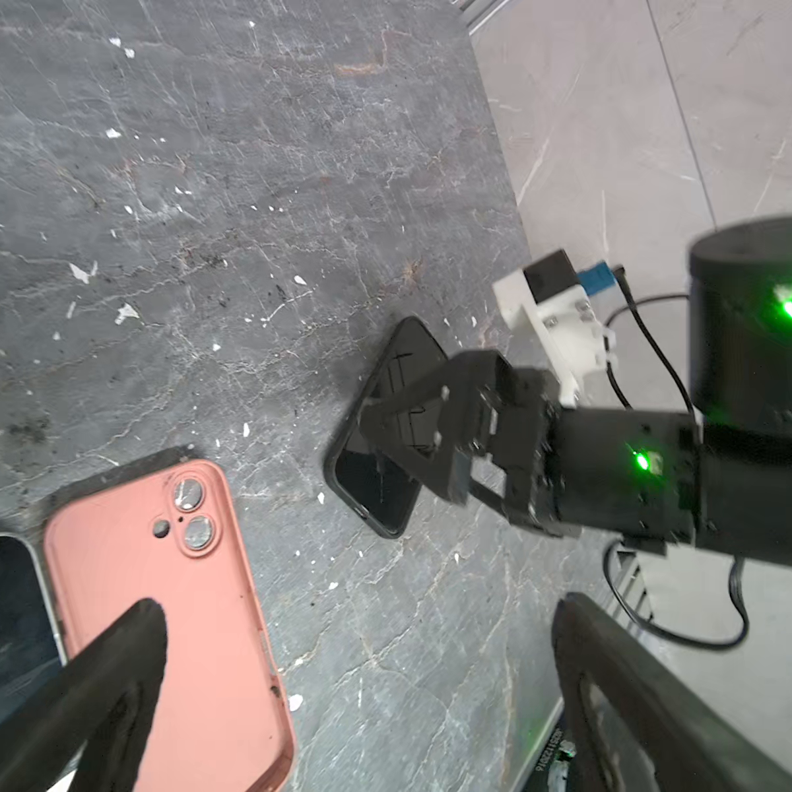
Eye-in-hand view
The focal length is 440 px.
> How far should the hand move laterally to line up with the phone case at <220, 740>?
2.5in left
> How much should the hand move up or down, in its own frame, to line up with the phone case at <220, 740>?
5.5in down
